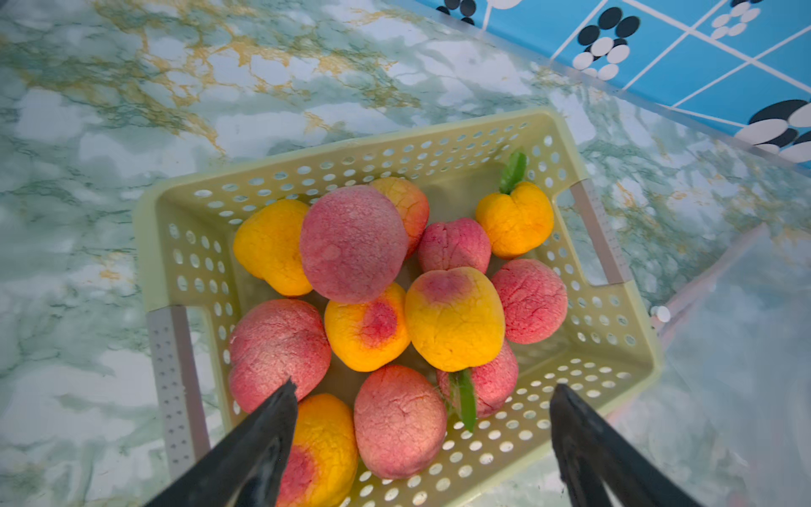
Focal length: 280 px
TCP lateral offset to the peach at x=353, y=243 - 0.04 metres to the left
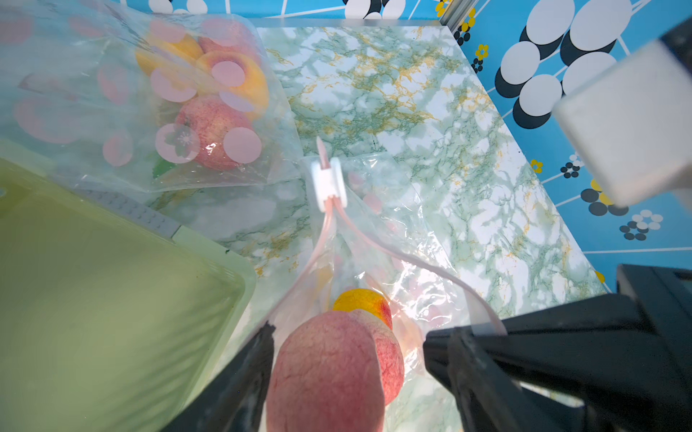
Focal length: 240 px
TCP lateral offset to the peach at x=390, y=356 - 0.02 metres to the right
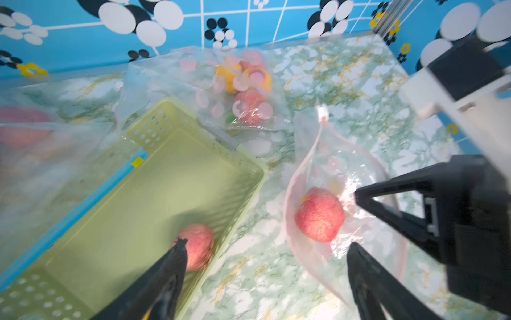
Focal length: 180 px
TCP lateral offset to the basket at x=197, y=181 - 0.12 metres to the left
